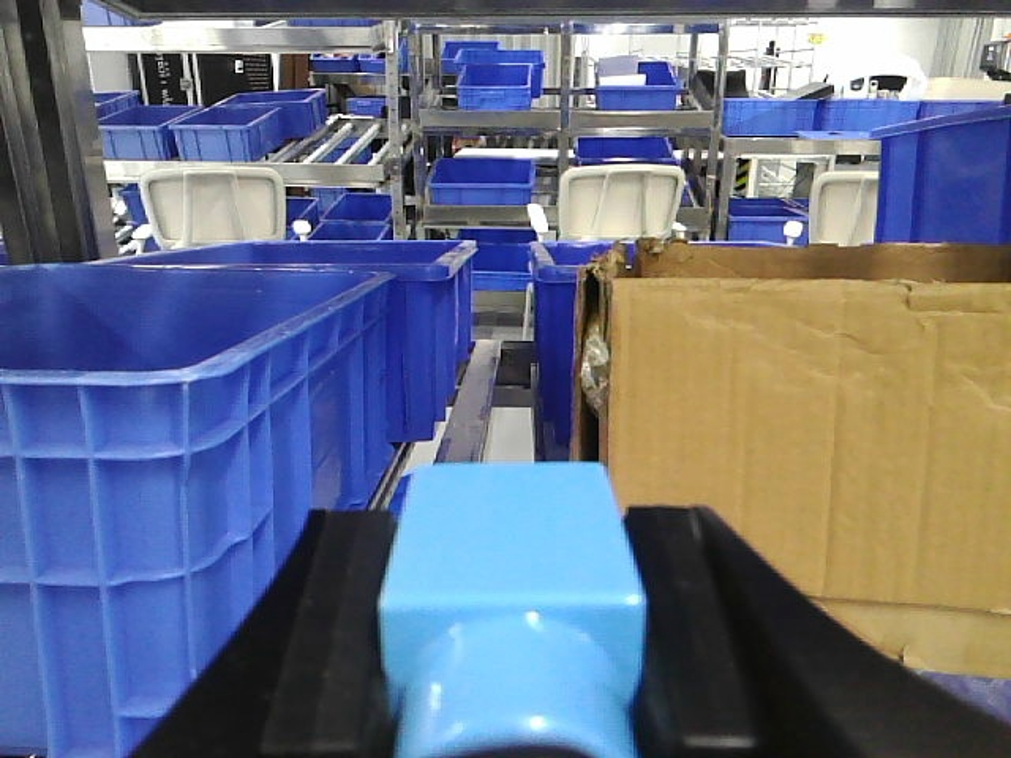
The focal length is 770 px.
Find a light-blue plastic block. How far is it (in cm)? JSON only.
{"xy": [511, 585], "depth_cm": 8.8}
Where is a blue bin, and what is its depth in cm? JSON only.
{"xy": [176, 457], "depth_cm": 29.0}
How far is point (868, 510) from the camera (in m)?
0.36
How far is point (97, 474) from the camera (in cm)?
28.5
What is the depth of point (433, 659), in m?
0.08
